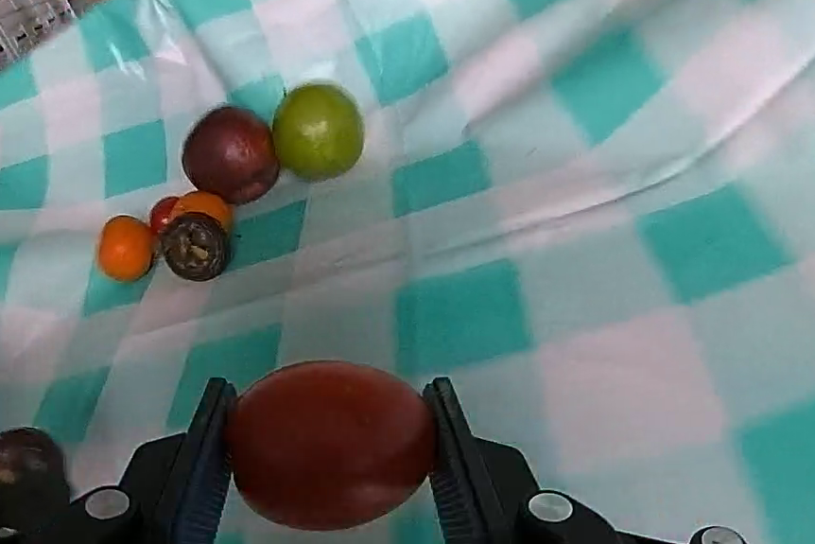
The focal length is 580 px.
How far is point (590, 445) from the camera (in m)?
0.17
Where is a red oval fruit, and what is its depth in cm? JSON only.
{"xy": [329, 442], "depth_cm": 9.9}
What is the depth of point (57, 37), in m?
0.43
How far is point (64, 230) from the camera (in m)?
0.42
